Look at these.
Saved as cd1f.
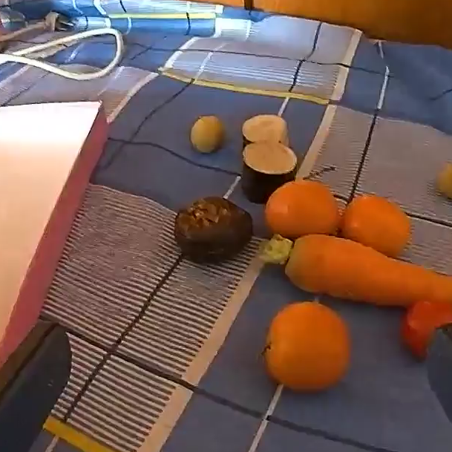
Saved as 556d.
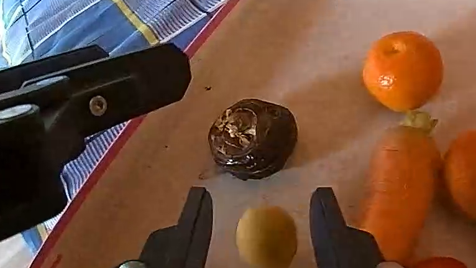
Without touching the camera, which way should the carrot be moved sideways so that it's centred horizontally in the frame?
left

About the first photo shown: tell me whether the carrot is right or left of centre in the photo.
right

